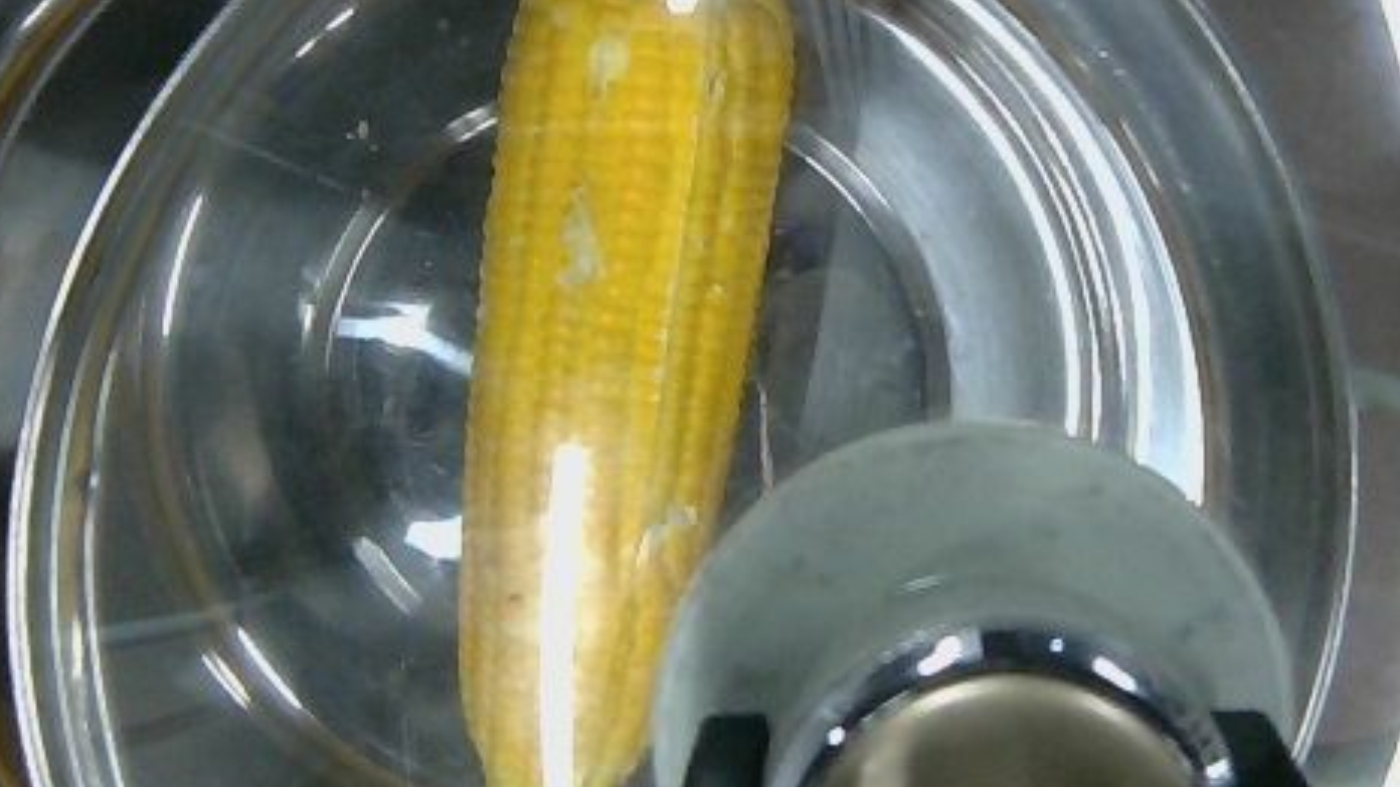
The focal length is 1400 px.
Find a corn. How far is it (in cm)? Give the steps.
Location: (641, 116)
Opposite edges: (472, 401), (732, 442)
Span in the image = sqrt((732 - 472)**2 + (442 - 401)**2) = 263 px
Actual span ~ 4.6 cm
Depth = focal length * actual span / span in the image = 1400 * 4.6 / 263 = 24.5 cm
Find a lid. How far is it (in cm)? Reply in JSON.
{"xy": [1205, 49], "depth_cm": 23.1}
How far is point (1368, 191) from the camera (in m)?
0.337
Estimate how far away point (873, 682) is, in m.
0.129
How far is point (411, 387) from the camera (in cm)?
27.2
